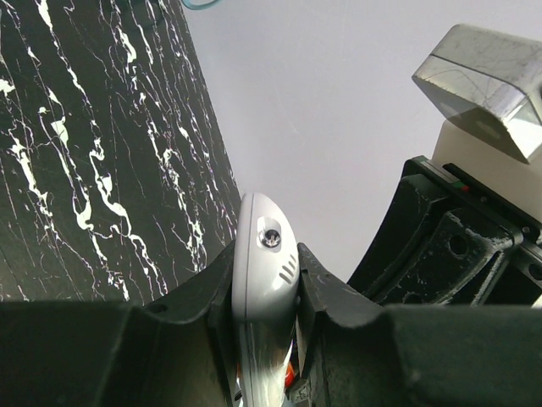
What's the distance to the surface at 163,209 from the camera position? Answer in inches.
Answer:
Close to 16.0 inches.
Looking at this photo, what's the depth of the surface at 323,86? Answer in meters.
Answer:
Approximately 0.689 meters.
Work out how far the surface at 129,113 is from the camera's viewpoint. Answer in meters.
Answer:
Around 0.378 meters.
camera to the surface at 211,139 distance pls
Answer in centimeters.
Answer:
About 62.0 centimeters.
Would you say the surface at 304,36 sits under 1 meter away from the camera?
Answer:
yep
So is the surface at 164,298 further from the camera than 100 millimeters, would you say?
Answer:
nope
